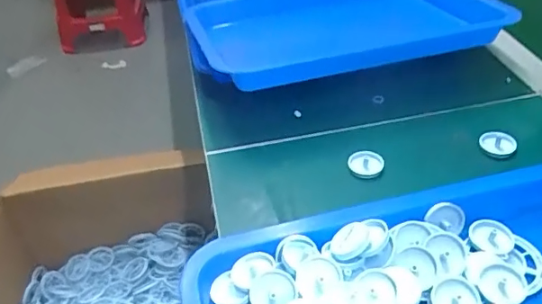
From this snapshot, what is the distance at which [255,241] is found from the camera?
1.225 ft

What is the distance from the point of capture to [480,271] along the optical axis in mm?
358

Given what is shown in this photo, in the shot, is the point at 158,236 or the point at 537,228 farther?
the point at 158,236

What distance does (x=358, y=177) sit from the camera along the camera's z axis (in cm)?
46.6

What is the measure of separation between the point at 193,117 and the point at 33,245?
1.197 meters

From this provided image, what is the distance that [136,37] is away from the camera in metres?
2.311

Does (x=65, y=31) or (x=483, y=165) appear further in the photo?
(x=65, y=31)

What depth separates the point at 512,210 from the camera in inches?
15.84

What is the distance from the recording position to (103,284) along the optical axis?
41.18 inches

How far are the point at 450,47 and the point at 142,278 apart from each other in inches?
29.89

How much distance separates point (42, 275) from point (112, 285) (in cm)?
14.3

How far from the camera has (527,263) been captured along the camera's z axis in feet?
1.242

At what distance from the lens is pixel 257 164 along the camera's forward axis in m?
0.505

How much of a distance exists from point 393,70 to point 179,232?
58.5 cm

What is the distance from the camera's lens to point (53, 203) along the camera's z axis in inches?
40.37

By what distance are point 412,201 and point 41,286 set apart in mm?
887

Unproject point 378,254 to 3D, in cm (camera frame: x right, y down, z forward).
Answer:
(7.5, 7.1, 36.3)

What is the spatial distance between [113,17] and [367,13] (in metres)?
1.872

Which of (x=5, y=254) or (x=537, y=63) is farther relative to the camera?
(x=5, y=254)

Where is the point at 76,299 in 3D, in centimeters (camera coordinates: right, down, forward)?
(-37.8, 28.5, 101.2)

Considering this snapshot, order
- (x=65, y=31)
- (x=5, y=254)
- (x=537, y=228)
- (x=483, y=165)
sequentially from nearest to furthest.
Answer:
1. (x=537, y=228)
2. (x=483, y=165)
3. (x=5, y=254)
4. (x=65, y=31)

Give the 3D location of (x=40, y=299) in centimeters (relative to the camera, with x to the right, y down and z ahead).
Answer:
(-45.0, 28.7, 101.7)

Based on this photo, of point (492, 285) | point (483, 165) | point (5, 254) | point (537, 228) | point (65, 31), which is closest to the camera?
point (492, 285)
